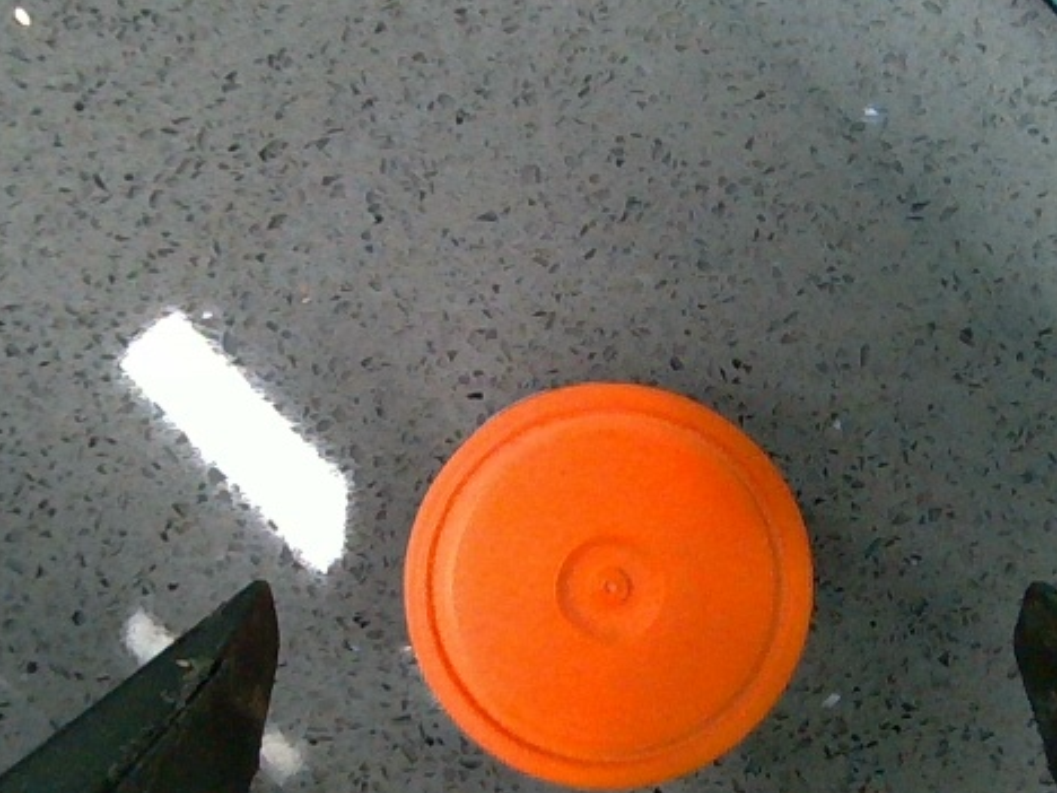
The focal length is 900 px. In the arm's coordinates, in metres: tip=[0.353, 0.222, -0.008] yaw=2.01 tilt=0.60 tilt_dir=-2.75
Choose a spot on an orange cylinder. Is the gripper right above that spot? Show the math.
Orange cylinder: pixel (610, 584)
Going straight down, the gripper lands at: (625, 605)
Offset right in the picture: about -0.002 m
Offset up in the picture: about 0.003 m
Picture right, in the arm's axes = (cos(yaw), sin(yaw)) = (cos(2.01), sin(2.01)) = (-0.425, 0.905)
Picture up, in the arm's axes = (-sin(yaw), cos(yaw)) = (-0.905, -0.425)
Move = offset right * picture right + offset up * picture up = -0.002 * (-0.425, 0.905) + 0.003 * (-0.905, -0.425) = (-0.002, -0.003) m
New position = tip + move = (0.353, 0.222) + (-0.002, -0.003) = (0.351, 0.219) m
Distance to move = sqrt((-0.002)^2 + (-0.003)^2) = 0.004 m
Lined up (within 0.02 m)? 0.004 < 0.02, so yes
